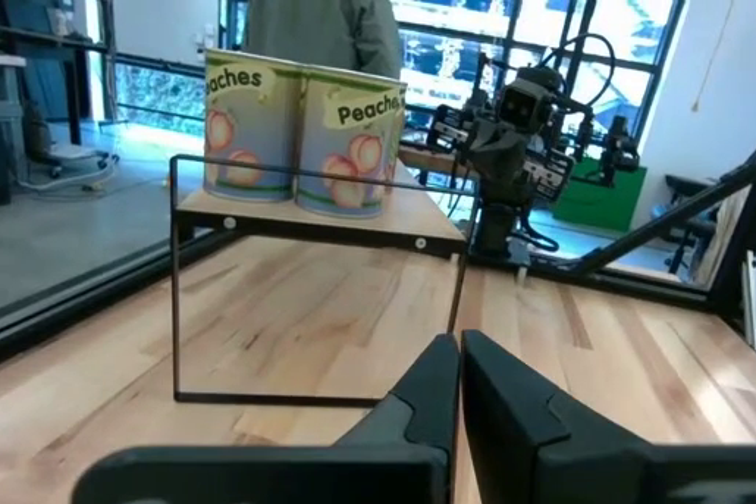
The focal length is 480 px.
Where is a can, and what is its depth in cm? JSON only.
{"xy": [253, 81], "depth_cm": 31.5}
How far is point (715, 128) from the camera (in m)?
3.583
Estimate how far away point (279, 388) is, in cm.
38.5
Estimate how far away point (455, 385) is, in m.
0.077
